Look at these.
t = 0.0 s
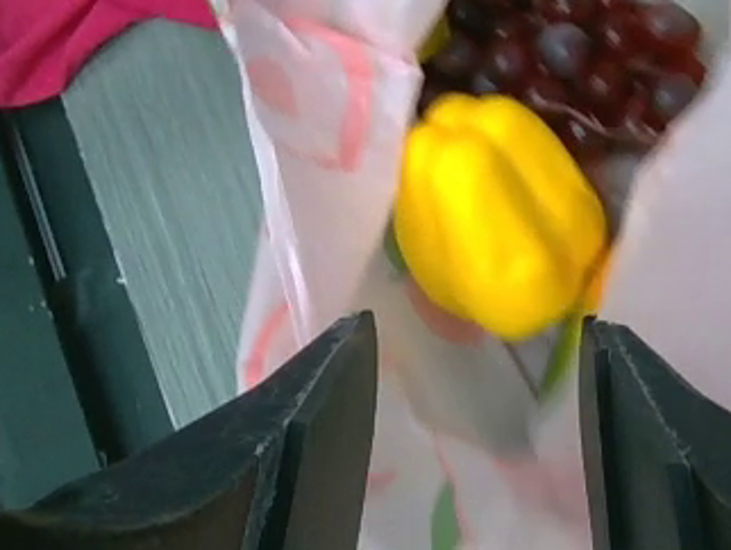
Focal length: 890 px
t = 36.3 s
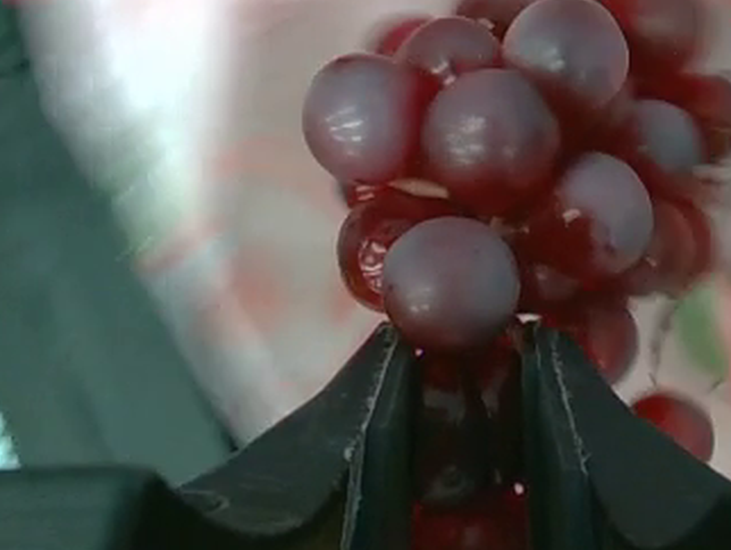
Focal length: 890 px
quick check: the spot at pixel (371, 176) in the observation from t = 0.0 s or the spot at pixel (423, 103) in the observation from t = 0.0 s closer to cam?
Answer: The spot at pixel (371, 176) in the observation from t = 0.0 s.
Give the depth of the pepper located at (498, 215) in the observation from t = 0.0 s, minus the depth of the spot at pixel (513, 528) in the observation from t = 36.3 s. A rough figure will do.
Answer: 7 inches.
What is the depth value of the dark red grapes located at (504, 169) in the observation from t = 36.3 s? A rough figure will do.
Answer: Around 5 inches.
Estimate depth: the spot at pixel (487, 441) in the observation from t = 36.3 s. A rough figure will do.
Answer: Around 5 inches.
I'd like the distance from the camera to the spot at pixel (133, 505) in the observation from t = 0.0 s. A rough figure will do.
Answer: Around 3 inches.
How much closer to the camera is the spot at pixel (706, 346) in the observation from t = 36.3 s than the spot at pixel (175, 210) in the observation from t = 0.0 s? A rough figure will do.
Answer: 5 inches.
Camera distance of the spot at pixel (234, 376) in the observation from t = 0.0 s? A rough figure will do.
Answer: Around 17 inches.
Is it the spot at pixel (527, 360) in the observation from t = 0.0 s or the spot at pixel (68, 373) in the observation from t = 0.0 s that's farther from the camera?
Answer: The spot at pixel (68, 373) in the observation from t = 0.0 s.
